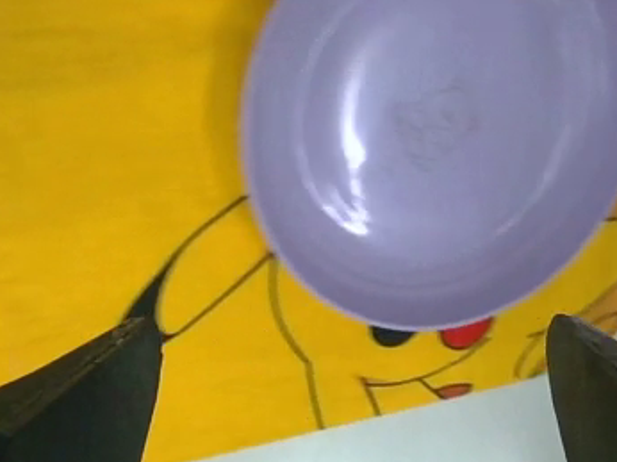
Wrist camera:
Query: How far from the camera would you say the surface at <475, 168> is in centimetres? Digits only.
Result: 34.3
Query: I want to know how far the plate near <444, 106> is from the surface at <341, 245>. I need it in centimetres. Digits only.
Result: 8.2
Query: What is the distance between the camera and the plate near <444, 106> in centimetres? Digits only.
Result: 32.7
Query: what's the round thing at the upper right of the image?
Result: a plate or shallow dish
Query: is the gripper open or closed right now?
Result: The gripper is open, with its two fingers wide apart.
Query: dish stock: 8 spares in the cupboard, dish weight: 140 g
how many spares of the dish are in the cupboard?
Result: 8 spares
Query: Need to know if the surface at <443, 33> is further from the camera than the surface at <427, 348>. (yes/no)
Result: no
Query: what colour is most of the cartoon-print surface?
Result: yellow
